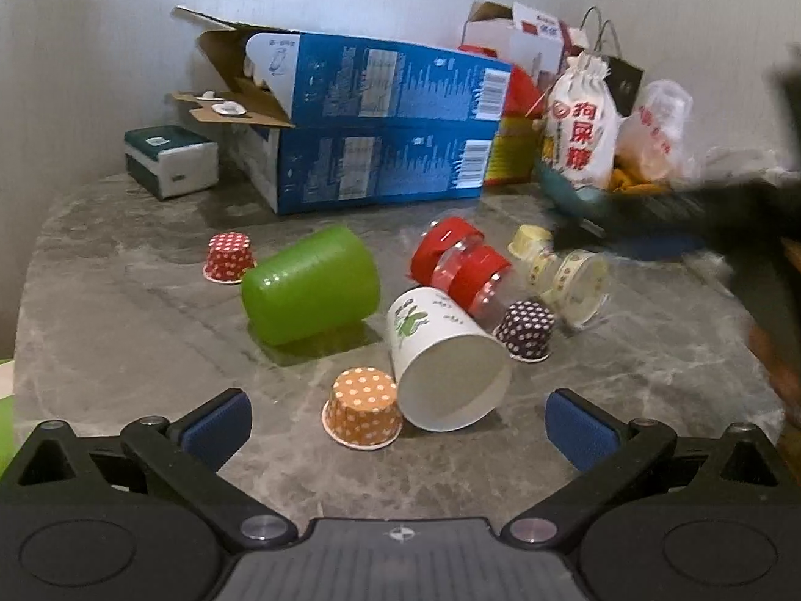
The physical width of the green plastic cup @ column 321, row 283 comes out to 62 mm.
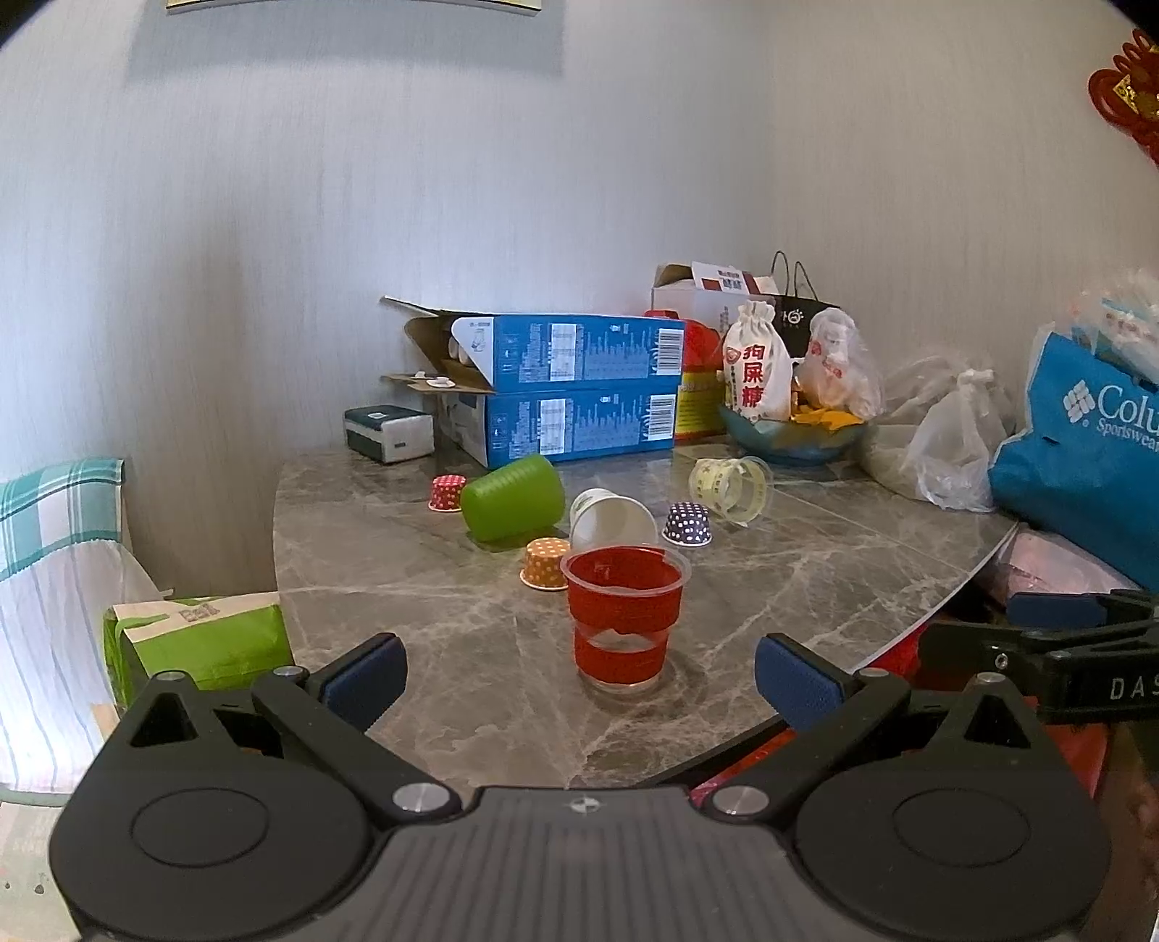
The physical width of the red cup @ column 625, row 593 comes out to 60 mm.
